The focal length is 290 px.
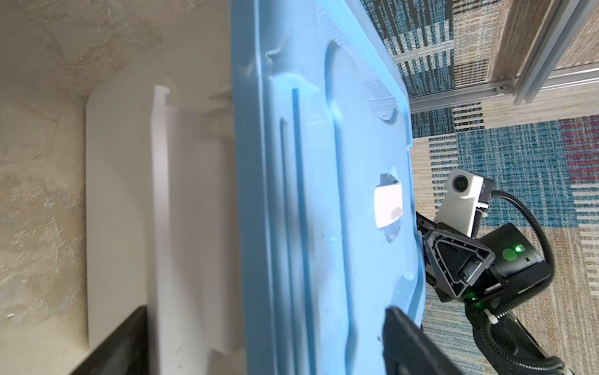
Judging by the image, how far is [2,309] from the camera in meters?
0.147

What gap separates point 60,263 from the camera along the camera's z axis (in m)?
0.175

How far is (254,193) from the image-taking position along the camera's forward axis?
84 mm

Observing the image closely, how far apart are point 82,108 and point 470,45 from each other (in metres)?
0.639

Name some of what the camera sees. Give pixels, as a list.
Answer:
- white latch (169, 222)

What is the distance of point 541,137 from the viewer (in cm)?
68.7

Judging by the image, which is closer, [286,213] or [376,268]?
[286,213]

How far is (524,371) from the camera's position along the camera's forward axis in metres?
0.397

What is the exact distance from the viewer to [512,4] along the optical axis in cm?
44.8

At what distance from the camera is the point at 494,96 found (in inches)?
28.18

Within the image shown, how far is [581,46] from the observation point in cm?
57.0

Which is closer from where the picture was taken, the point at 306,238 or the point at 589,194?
the point at 306,238

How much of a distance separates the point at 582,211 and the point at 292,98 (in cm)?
80.6

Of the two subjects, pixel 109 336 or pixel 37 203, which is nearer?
pixel 109 336

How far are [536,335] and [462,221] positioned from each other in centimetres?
48.2

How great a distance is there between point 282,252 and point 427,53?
2.029 ft

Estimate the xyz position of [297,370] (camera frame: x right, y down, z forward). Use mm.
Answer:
(-1, 50, 90)

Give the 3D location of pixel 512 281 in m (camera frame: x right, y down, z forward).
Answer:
(0.251, 0.102, 0.382)
